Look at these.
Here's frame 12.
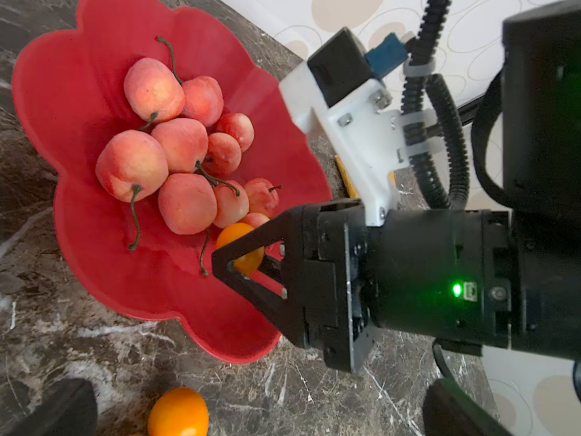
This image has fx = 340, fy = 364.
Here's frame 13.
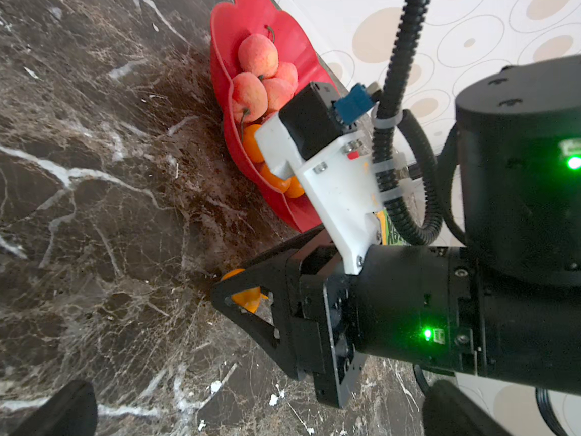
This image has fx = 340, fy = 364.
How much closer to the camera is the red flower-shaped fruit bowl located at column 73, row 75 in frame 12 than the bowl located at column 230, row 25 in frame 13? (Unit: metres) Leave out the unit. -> 0.101
